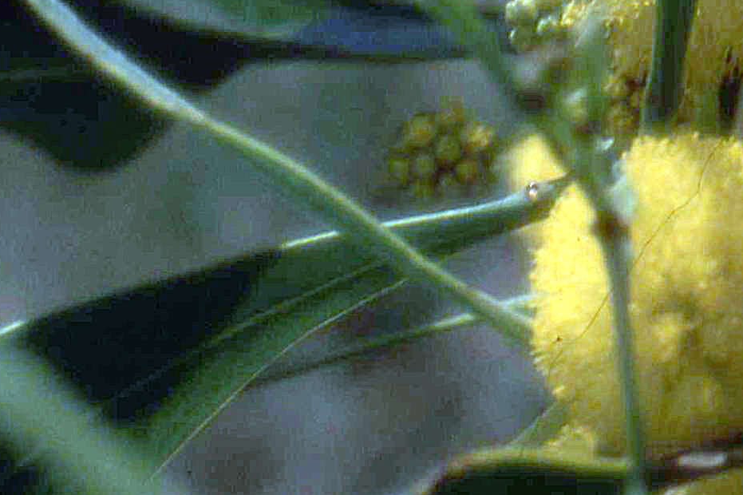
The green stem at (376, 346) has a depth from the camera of 101 mm.
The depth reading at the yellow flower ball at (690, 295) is 84 mm.
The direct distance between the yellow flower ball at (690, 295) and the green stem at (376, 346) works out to 22 mm.
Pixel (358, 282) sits 94 mm from the camera.
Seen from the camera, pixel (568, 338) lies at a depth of 84 mm.
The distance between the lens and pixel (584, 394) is 84 mm.
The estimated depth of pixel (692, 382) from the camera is 84 mm.
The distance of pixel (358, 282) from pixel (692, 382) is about 17 mm.
